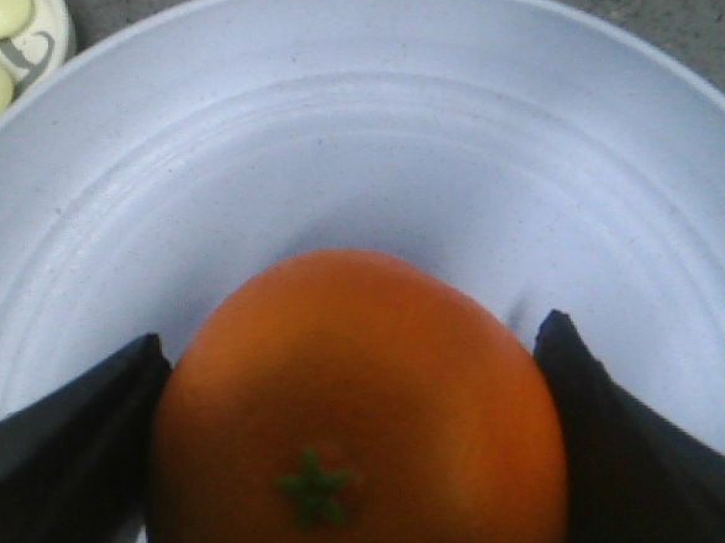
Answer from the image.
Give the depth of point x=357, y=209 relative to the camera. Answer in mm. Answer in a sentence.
It's 162 mm away.

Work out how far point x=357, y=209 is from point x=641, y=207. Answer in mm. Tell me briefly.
Around 74 mm.

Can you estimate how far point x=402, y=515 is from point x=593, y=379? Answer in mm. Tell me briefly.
roughly 36 mm

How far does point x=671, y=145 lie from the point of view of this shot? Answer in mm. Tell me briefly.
Looks like 154 mm.

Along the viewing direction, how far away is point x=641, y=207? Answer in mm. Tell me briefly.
156 mm from the camera.

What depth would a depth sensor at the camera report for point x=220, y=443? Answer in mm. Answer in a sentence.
Its depth is about 85 mm.

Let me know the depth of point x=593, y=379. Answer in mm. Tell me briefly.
Depth: 93 mm.

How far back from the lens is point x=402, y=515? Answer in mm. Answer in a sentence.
That's 79 mm.

